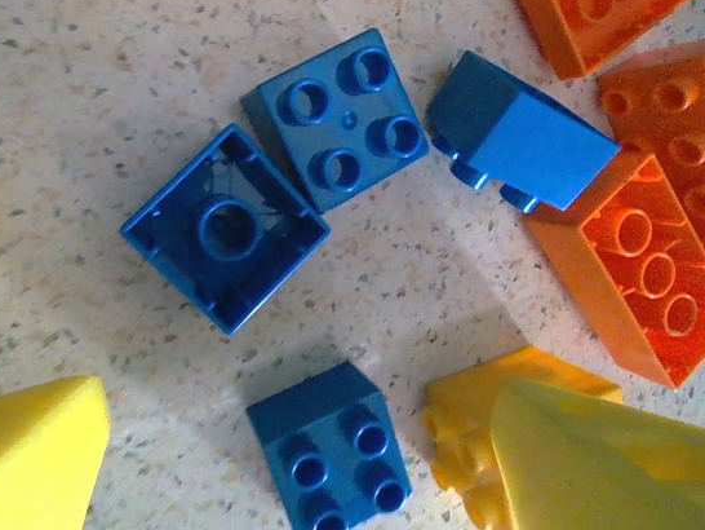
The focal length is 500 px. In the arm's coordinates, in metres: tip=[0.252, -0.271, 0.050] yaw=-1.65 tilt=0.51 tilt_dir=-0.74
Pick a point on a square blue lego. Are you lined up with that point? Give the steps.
Square blue lego: pixel (327, 453)
Going straight down, the gripper lands at: (250, 340)
Gap right in the image ≈ 0.014 m
Gap up in the image ≈ -0.022 m
Image right, in the arm's axes = (cos(yaw), sin(yaw)) = (cos(-1.65), sin(-1.65)) = (-0.079, -0.997)
Image up, in the arm's axes = (-sin(yaw), cos(yaw)) = (0.997, -0.079)
Move = gap right × image right + gap up × image up = 0.014 × (-0.079, -0.997) + (-0.022) × (0.997, -0.079) = (-0.023, -0.012) m
Goal = tip + move = (0.252, -0.271) + (-0.023, -0.012) = (0.229, -0.283) m
Distance to move = √((-0.023)² + (-0.012)²) = 0.026 m
Lined up (within 0.02 m)? 0.026 ≥ 0.02, so no
